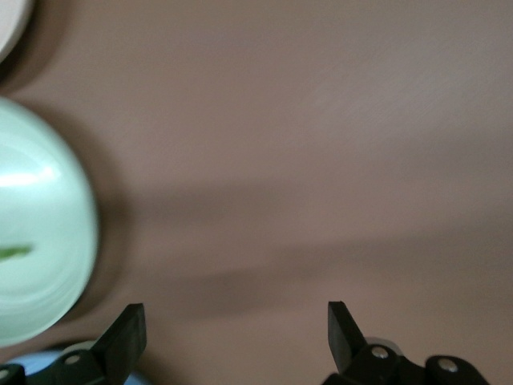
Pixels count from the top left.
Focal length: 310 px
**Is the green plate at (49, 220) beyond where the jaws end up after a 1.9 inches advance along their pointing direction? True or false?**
True

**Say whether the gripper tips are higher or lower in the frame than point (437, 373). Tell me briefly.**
In the frame, the gripper tips appear higher than point (437, 373).

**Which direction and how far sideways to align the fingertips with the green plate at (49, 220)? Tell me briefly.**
Estimate: 6.2 inches to the left.

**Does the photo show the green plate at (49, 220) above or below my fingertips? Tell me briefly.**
The green plate at (49, 220) appears above the fingertips in the photo.

